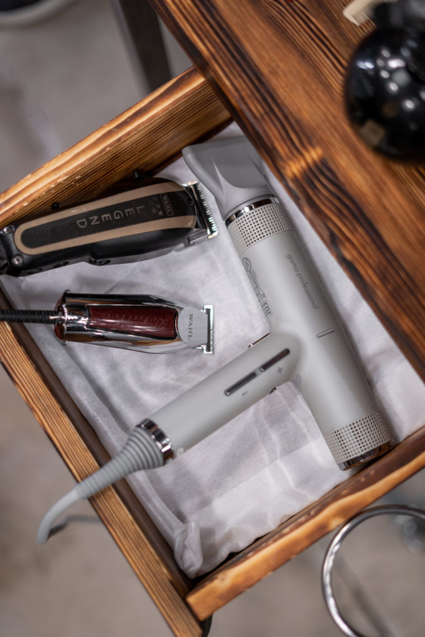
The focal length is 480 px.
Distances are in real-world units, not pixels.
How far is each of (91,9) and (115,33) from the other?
72 mm

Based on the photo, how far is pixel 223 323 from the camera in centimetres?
53

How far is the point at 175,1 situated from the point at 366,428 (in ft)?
1.31

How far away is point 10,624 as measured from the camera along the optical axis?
843 mm

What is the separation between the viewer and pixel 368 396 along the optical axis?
454mm

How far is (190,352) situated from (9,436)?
1.80 ft

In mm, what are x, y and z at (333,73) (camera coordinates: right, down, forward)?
(89, -181, 354)

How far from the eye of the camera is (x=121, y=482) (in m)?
0.45

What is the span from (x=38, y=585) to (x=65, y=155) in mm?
765

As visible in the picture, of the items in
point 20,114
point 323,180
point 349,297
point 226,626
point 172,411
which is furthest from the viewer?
point 20,114

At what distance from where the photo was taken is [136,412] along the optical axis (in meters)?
0.52

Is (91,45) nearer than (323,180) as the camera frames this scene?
No

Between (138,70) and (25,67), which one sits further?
(25,67)

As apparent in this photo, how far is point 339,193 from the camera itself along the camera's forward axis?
340mm

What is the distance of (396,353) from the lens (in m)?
0.49

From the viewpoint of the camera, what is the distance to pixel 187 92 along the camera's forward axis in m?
0.43

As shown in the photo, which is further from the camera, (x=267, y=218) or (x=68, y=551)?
(x=68, y=551)

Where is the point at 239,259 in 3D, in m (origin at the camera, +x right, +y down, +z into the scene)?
(0.03, -0.07, 0.53)

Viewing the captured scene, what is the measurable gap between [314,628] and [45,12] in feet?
3.99

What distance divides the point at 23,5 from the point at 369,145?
912 millimetres

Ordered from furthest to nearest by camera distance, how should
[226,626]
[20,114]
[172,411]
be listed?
[20,114] > [226,626] > [172,411]

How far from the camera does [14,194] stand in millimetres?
456

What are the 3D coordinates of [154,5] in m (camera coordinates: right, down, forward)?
(-0.05, -0.27, 0.41)
